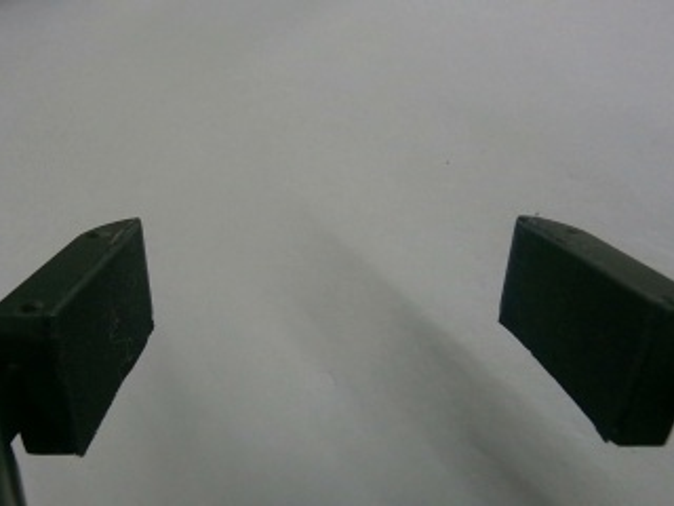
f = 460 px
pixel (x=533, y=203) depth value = 0.159m
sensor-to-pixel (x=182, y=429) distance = 0.142m
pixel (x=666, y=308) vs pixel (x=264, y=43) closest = pixel (x=666, y=308)
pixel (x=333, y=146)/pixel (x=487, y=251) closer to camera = pixel (x=487, y=251)
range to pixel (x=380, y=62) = 0.204m
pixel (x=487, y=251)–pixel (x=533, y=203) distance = 0.024m
